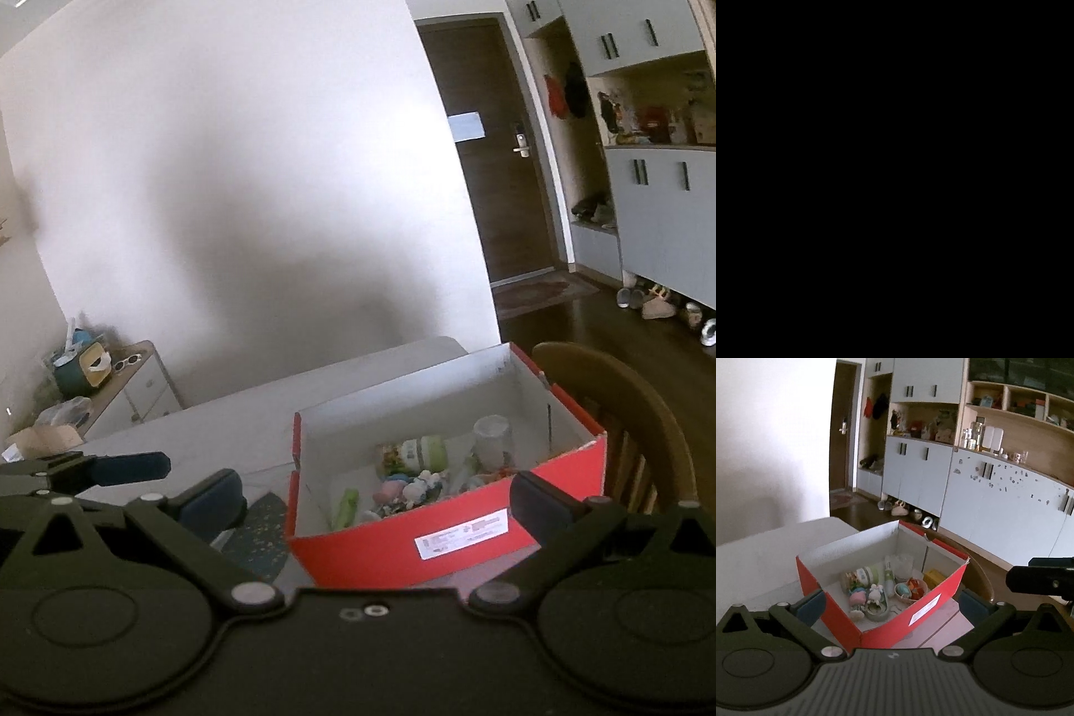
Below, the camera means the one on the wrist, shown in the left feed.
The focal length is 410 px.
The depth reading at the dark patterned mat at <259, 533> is 43.4 centimeters.
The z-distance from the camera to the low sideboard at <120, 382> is 113.5 centimeters.
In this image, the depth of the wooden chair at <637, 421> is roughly 41.4 centimeters.
